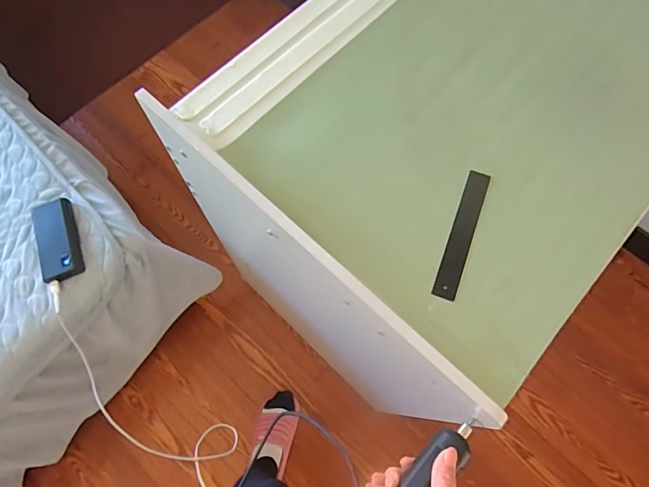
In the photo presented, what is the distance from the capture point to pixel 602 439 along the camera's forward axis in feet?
3.532

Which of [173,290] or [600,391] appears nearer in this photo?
[173,290]

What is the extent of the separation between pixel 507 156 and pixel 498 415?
11.50 inches

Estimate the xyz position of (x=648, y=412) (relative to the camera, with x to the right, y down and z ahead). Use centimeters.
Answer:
(79.4, 41.3, 109.4)

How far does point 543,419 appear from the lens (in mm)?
1088

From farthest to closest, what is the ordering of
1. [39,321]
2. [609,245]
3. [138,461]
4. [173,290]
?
1. [138,461]
2. [173,290]
3. [39,321]
4. [609,245]

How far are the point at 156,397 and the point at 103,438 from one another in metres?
0.146

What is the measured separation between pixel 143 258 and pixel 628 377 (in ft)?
4.083

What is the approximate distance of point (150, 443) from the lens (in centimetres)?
104.9

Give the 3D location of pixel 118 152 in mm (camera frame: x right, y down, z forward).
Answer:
(-638, -282, 1329)

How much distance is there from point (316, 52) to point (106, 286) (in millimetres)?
520

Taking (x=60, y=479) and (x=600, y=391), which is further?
(x=600, y=391)

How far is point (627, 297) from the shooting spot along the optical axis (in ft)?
3.987

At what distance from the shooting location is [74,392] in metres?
0.873

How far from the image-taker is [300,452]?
41.71 inches

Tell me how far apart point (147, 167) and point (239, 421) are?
2.531 feet

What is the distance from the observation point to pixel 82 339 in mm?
777

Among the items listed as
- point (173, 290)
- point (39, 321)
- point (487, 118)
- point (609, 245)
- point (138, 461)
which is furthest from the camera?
point (138, 461)

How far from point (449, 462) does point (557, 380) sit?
879 mm

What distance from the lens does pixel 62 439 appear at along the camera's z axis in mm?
992

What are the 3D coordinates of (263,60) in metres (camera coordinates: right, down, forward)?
(-0.080, -0.238, 0.564)

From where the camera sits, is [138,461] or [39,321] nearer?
[39,321]

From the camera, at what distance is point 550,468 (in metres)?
1.056
